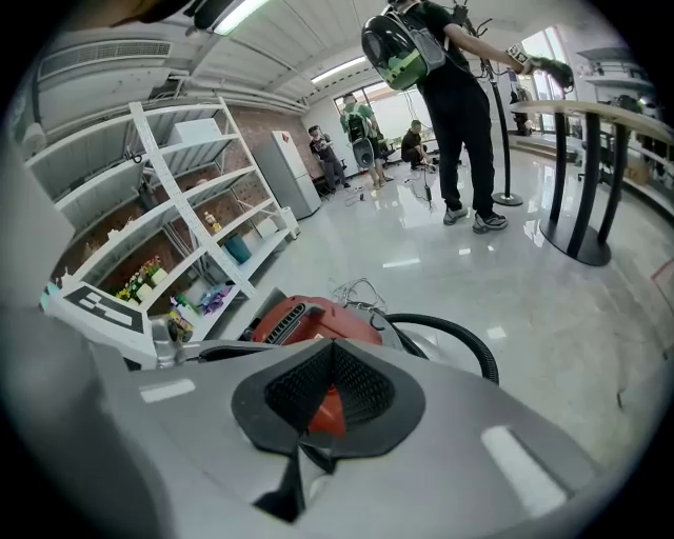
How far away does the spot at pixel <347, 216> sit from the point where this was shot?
Roughly 1926 mm.
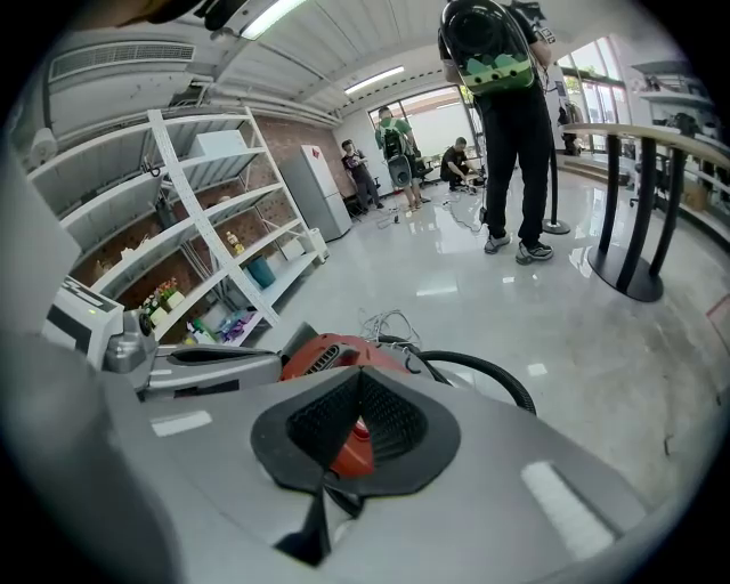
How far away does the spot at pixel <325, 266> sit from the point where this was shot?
Roughly 1934 mm.
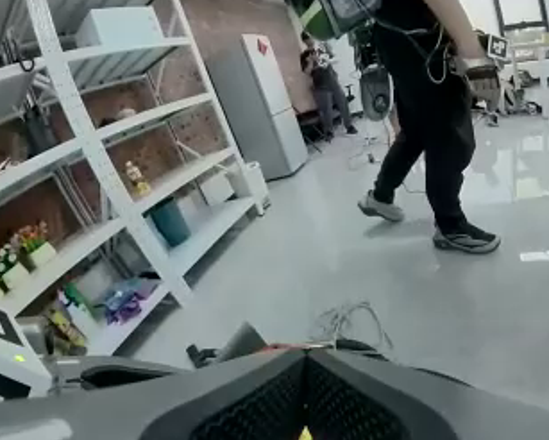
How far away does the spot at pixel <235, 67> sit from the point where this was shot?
Roughly 2478 mm.
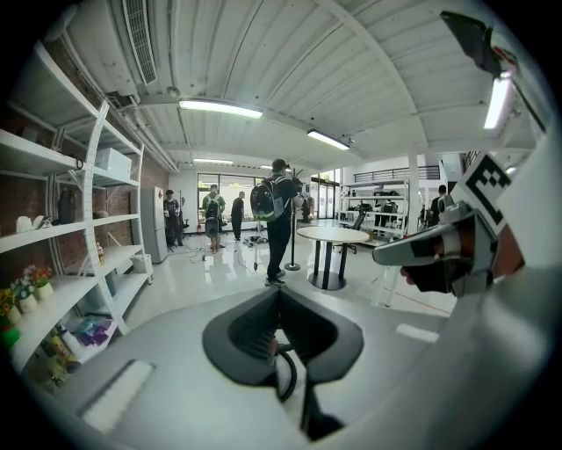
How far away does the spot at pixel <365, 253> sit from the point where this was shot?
Roughly 2865 mm.
